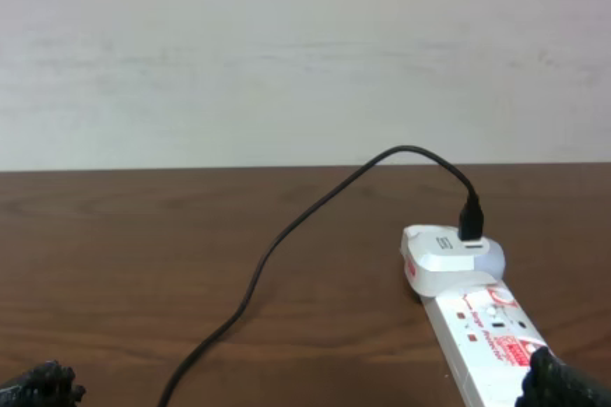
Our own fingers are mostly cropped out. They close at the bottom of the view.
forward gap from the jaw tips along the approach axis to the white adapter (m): 0.176
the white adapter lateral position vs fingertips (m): right by 0.134
